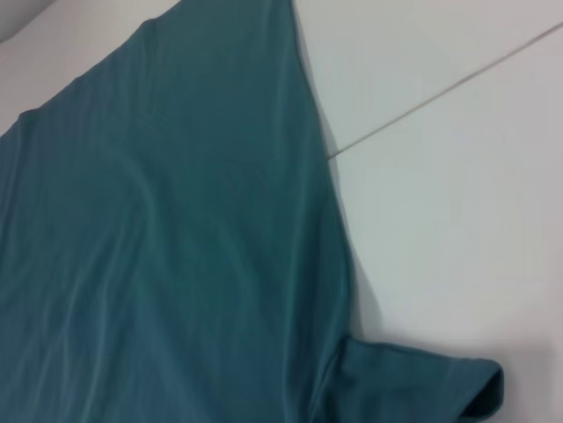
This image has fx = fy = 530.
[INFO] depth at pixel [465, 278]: 24.5 cm
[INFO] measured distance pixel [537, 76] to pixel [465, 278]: 11.6 cm
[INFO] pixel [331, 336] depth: 26.6 cm
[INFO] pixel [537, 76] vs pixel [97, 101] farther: pixel [97, 101]
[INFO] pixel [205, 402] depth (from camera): 28.8 cm
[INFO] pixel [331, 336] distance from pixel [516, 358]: 8.6 cm
